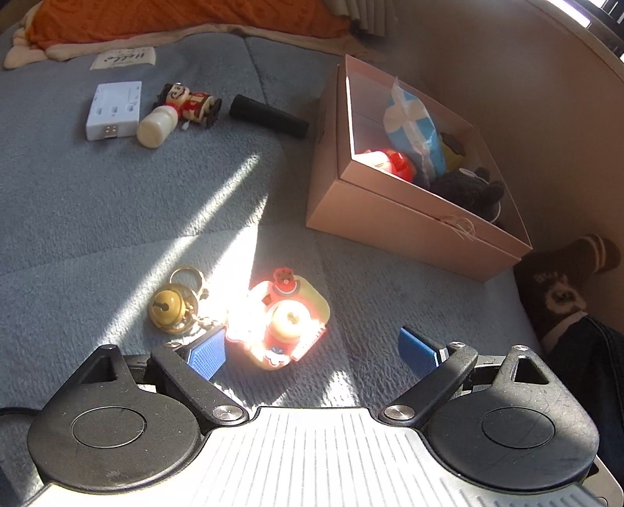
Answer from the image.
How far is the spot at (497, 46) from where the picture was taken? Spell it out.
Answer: thirty-two centimetres
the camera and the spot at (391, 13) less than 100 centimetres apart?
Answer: yes
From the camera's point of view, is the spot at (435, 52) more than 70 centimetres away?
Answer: no
